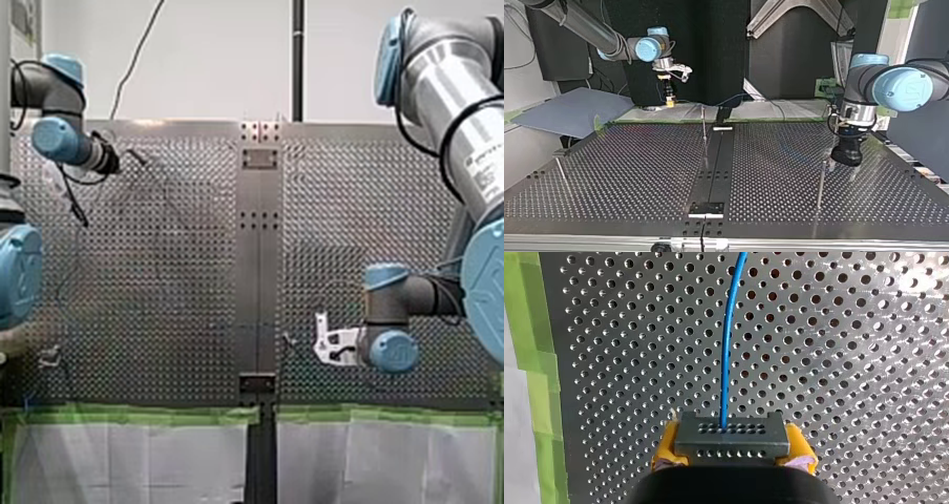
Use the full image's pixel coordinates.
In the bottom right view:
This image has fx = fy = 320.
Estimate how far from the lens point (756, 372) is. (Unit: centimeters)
32.8 centimetres.

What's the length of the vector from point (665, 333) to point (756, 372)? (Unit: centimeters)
10.3 centimetres.

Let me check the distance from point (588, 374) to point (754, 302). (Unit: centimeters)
20.3 centimetres.

